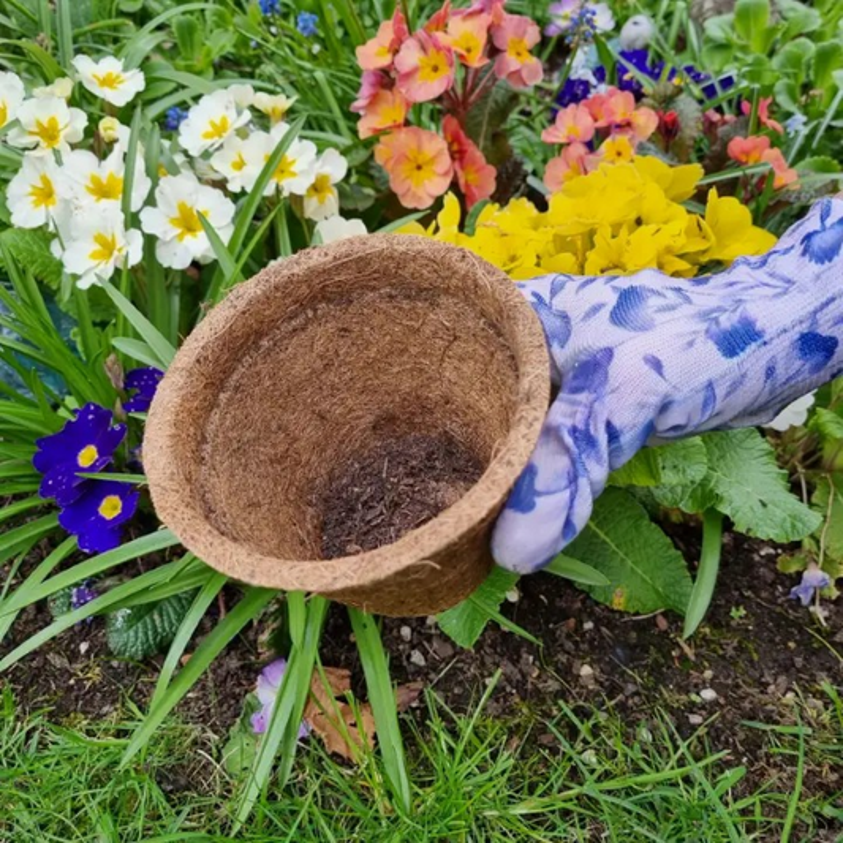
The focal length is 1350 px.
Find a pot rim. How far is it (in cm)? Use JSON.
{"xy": [407, 544], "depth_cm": 42.2}
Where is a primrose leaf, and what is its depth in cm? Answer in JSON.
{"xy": [631, 557], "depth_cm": 56.8}
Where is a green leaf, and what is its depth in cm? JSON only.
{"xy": [753, 487], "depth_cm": 55.0}
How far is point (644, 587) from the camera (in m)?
0.565
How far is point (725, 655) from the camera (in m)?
0.577
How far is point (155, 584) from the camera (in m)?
0.561
